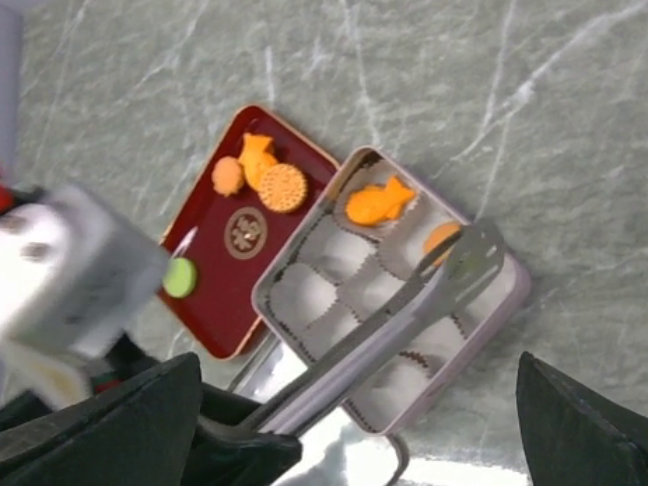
**Question:** is the round orange cookie at 284,185 left of the jaws
(Y/N)
**Answer:** Y.

**Question:** How much more forward travel do the fingers need to be level with the round orange cookie at 284,185 (mm)? Roughly is fine. Write numbers in words.
**Answer:** Three hundred fifty-two millimetres.

